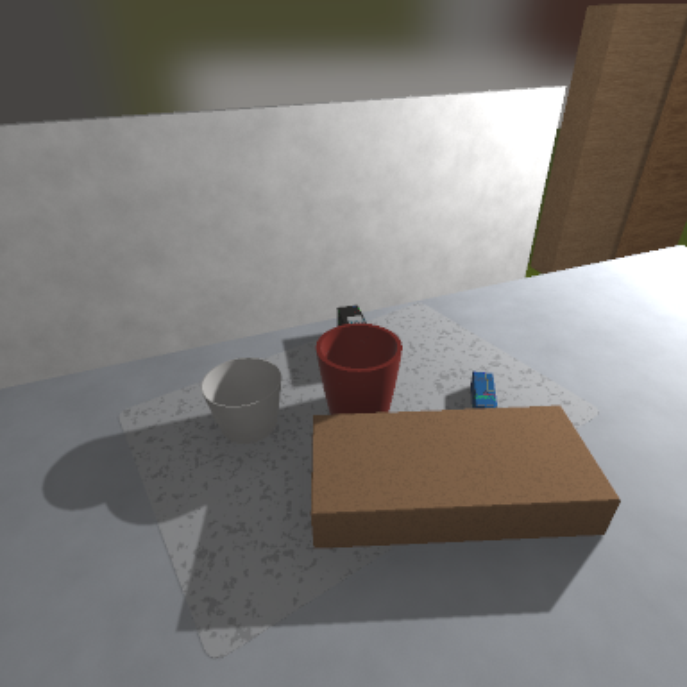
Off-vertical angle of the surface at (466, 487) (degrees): 90 deg
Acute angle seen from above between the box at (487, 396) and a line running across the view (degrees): 80 deg
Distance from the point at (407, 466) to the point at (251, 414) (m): 0.135 meters
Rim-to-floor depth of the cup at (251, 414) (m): 0.049 meters
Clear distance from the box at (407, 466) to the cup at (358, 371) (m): 0.014 meters
